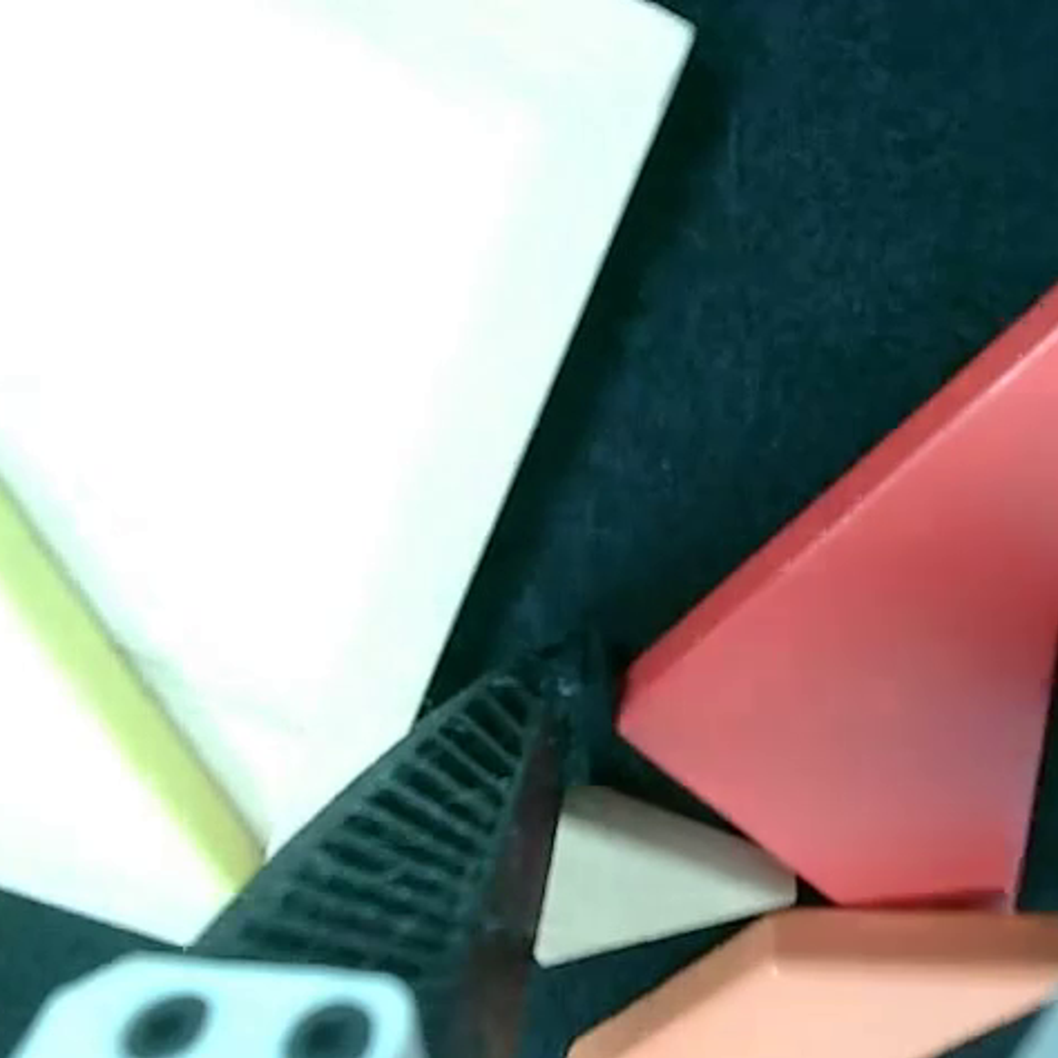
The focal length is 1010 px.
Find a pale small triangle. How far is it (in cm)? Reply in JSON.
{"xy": [639, 876], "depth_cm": 12.4}
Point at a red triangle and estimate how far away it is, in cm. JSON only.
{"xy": [909, 648], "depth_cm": 11.2}
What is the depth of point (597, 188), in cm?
9.3
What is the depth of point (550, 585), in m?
0.117
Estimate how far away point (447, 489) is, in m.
0.112
